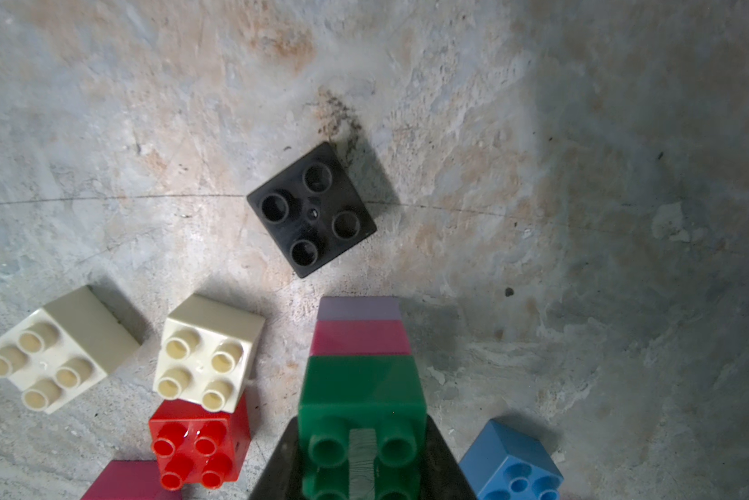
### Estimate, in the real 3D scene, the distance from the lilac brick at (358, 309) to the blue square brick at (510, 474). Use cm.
9.5 centimeters

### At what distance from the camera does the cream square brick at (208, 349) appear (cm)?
11.1 centimeters

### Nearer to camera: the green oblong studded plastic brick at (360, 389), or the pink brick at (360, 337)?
the green oblong studded plastic brick

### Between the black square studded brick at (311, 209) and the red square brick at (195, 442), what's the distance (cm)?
9.6 centimeters

